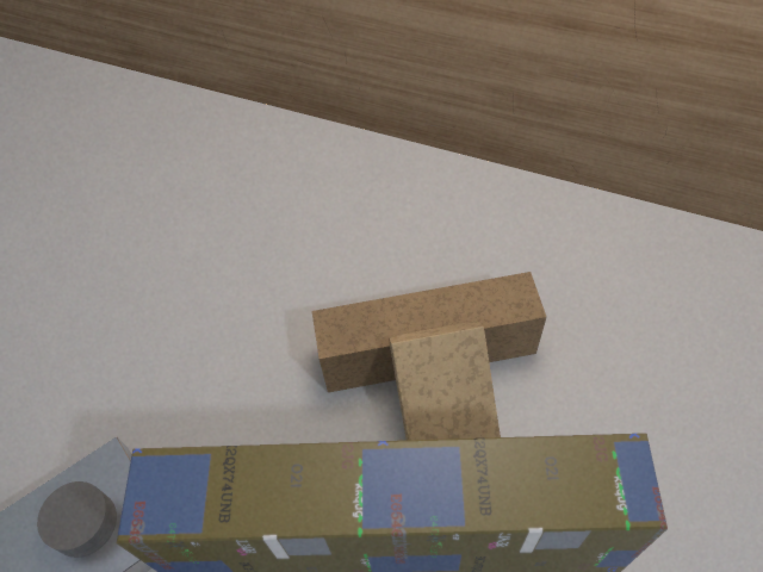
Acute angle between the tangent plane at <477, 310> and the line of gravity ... 90 deg
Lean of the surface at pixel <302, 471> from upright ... 90 deg
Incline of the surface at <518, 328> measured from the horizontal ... 89 deg
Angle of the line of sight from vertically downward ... 33 deg
